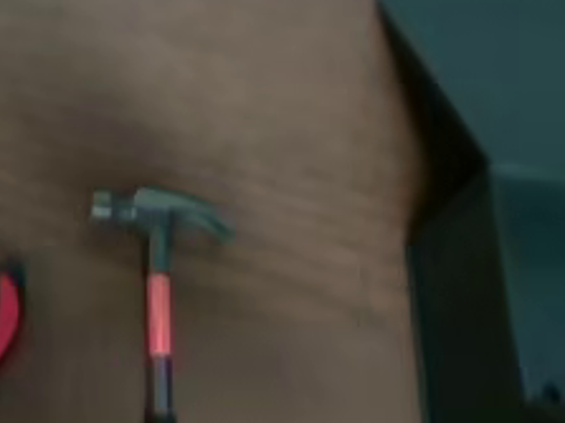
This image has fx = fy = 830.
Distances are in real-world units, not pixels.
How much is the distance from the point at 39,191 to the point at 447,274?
I get 18.9 cm.
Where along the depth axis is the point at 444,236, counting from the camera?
Its depth is about 39.3 cm.
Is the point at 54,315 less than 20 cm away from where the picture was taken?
No.
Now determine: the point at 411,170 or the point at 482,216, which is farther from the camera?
The point at 411,170, by depth.
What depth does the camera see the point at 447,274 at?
Maybe 38.8 cm.
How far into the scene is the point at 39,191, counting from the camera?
I'd say 37.8 cm.
